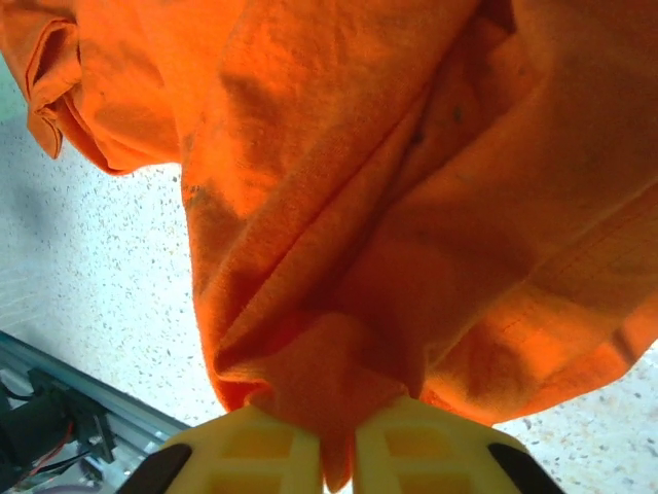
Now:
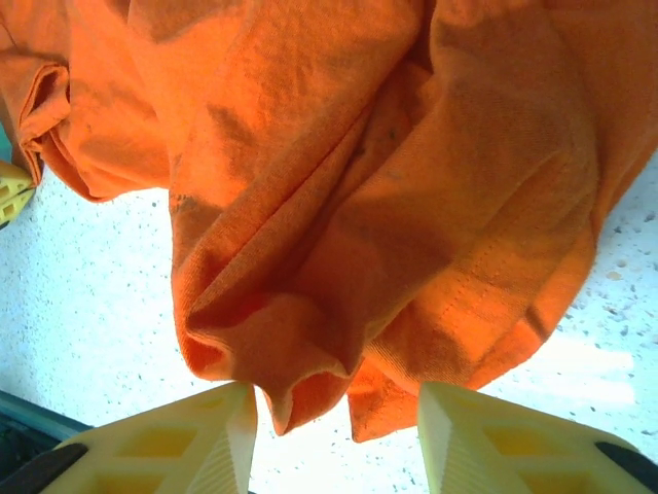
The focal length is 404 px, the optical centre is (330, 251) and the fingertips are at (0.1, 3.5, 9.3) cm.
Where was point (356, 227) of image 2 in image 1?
[413, 234]
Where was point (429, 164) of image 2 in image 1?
[516, 168]
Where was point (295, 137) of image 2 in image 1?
[333, 117]
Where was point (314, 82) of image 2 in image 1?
[358, 48]
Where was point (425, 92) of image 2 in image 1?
[499, 58]
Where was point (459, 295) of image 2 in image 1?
[529, 311]
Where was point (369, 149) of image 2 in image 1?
[429, 136]
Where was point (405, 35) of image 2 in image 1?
out of view
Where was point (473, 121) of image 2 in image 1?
[585, 114]
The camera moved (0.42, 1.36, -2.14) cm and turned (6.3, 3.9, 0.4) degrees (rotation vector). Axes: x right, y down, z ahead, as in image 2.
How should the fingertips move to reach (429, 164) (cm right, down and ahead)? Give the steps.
Same point in image 1: (516, 168)
Lens distortion: small
Corrected for the turn = (516, 168) rotated by (-6.3, -3.9, -0.4) degrees = (481, 214)
Parallax in x = 481 − 429 = 52 px
Pixels from centre = 481 − 330 = 151 px
Depth = (focal length × move right − pixels from centre × move ahead) ÷ parallax = (404 × 0.42 − 151 × (-2.14)) ÷ 52 = (169.68 − (-323.14)) ÷ 52 = 492.82 ÷ 52 = 9.5 cm
Right of the camera = (x − centre x) × depth ÷ focal length = (429 − 330) × 9.5 ÷ 404 = 2.3 cm
Down from the camera = (y − centre y) × depth ÷ focal length = (164 − 251) × 9.5 ÷ 404 = -2.0 cm
Offset = (right, down, depth) − fingertips = (2.3, -2.0, 9.5) − (0.1, 3.5, 9.3) = (2.2, -5.5, 0.2) cm
Between the fingers? no
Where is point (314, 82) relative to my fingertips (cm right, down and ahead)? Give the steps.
Same point in image 1: (358, 48)
Lens distortion: small
Corrected for the turn = (358, 48) rotated by (-6.3, -3.9, -0.4) degrees = (329, 101)
Parallax in y = 101 − 82 = 19 px
Pixels from centre = 101 − 251 = -150 px
Depth = (focal length × move down − pixels from centre × move ahead) ÷ parallax = (404 × 1.36 − (-150) × (-2.14)) ÷ 19 = (549.44 − 321) ÷ 19 = 228.44 ÷ 19 = 12.0 cm
Right of the camera = (x − centre x) × depth ÷ focal length = (314 − 330) × 12.0 ÷ 404 = -0.5 cm
Down from the camera = (y − centre y) × depth ÷ focal length = (82 − 251) × 12.0 ÷ 404 = -5.0 cm
Offset = (right, down, depth) − fingertips = (-0.5, -5.0, 12.0) − (0.1, 3.5, 9.3) = (-0.6, -8.5, 2.7) cm
Between the fingers? no
